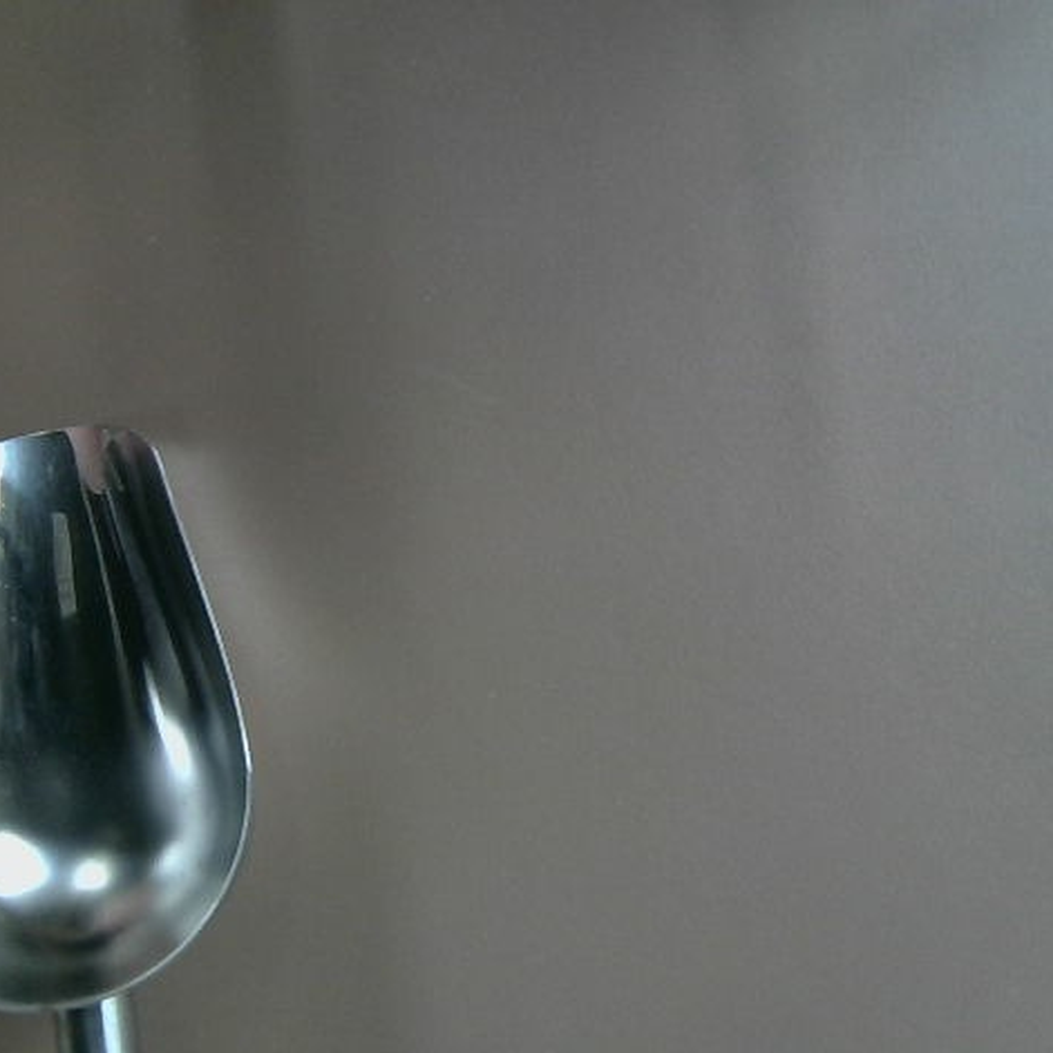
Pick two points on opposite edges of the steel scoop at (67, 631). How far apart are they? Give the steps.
Real size ~ 14.5 cm
Opposite edges: (38, 1009), (83, 427)
Apparent size = sqrt((83 - 38)**2 + (1009 - 427)**2) = 584 px
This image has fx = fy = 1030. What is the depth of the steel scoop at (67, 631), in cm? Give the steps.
Distance = focal length * real size / apparent size = 1030 * 14.5 / 584 = 25.6 cm
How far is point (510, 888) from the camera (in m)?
0.292
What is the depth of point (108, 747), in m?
0.268
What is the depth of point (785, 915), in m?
0.293
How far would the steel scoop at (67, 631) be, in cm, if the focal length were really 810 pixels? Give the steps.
Distance = focal length * real size / apparent size = 810 * 14.5 / 584 = 20.1 cm
